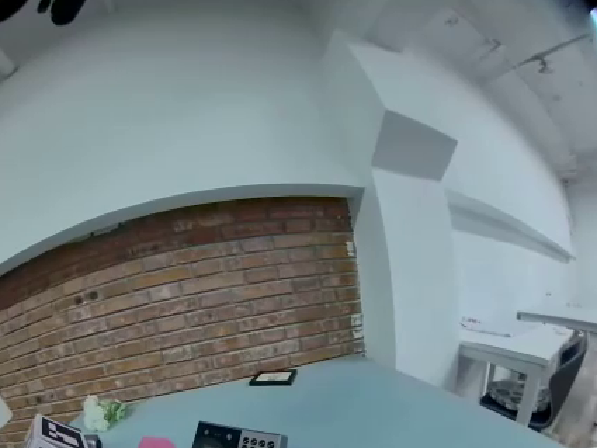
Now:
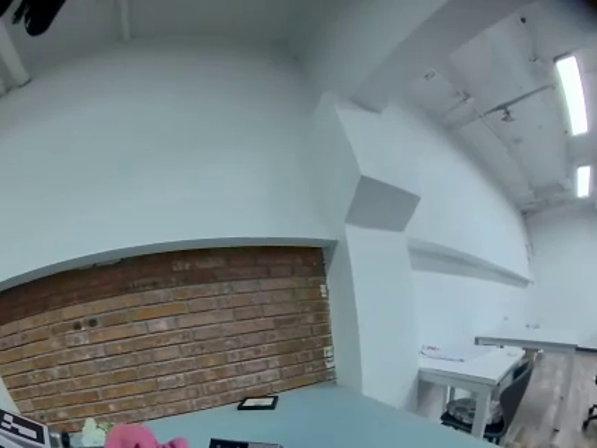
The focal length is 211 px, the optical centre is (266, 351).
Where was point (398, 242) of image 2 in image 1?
[435, 193]
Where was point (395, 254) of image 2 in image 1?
[432, 208]
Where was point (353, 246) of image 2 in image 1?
[383, 195]
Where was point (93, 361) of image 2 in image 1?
[96, 336]
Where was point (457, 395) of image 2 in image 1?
[497, 375]
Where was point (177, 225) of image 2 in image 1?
[173, 179]
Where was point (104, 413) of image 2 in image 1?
[111, 390]
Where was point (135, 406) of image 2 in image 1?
[141, 381]
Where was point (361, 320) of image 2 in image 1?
[395, 282]
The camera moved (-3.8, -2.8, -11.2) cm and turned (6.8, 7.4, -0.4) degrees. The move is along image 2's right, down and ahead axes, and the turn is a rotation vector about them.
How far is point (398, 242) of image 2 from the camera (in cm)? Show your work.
Same point in image 1: (435, 193)
Lens distortion: too large to triangulate
Estimated depth ~ 86.2 cm
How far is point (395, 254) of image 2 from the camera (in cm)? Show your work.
Same point in image 1: (432, 208)
Lens distortion: too large to triangulate
Estimated depth ~ 86.0 cm
